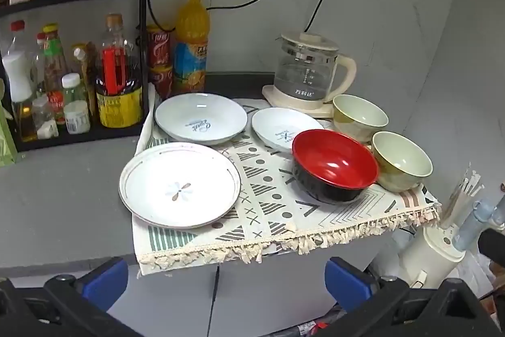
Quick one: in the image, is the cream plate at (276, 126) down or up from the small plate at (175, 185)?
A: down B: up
B
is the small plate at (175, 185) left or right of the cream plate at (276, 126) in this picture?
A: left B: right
A
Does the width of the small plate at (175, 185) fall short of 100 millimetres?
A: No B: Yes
A
